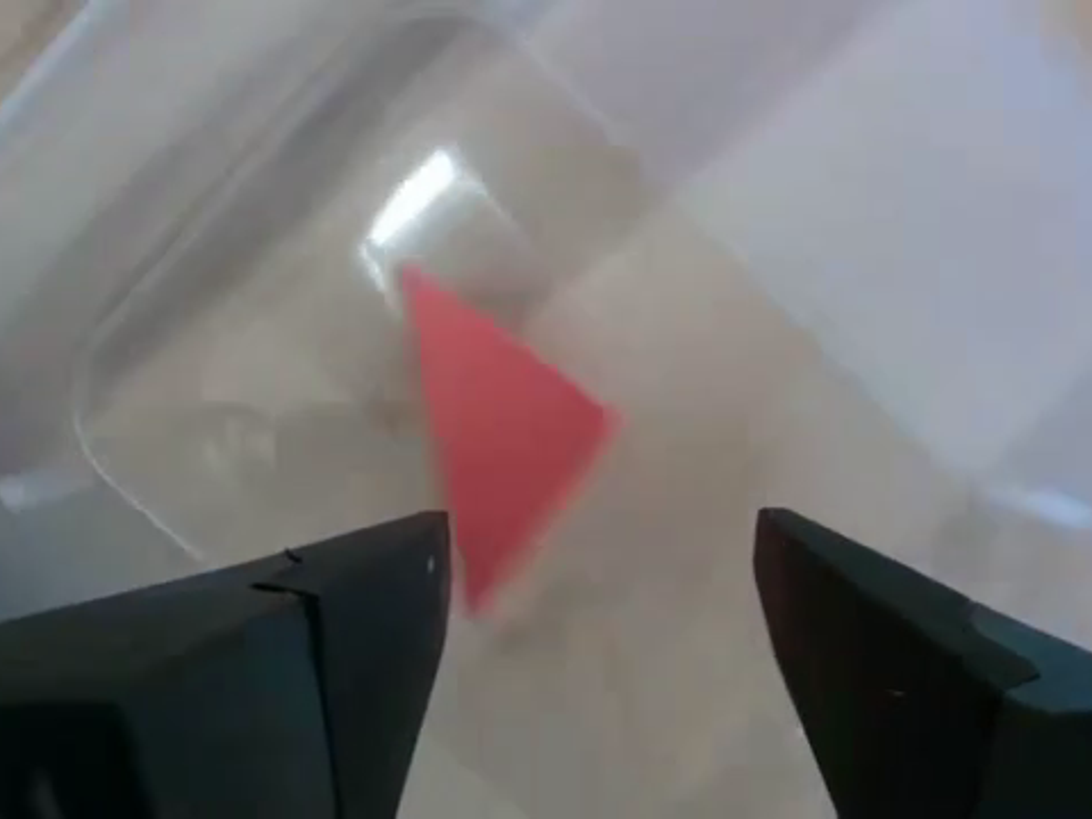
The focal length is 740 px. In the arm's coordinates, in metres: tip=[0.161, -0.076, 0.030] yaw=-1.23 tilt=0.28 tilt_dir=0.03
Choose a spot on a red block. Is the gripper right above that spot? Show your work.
Red block: at (517, 424)
Where the gripper would land: (570, 492)
Gap right in the image ≈ -0.010 m
Gap up in the image ≈ 0.014 m
Image right, in the arm's axes = (cos(yaw), sin(yaw)) = (cos(-1.23), sin(-1.23)) = (0.334, -0.942)
Image up, in the arm's axes = (-sin(yaw), cos(yaw)) = (0.942, 0.334)
Move = gap right × image right + gap up × image up = -0.010 × (0.334, -0.942) + 0.014 × (0.942, 0.334) = (0.010, 0.014) m
New position = tip + move = (0.161, -0.076) + (0.010, 0.014) = (0.171, -0.062) m
Length of the move = √(0.010² + 0.014²) = 0.017 m
Lined up (within 0.02 m)? 0.017 < 0.02, so yes
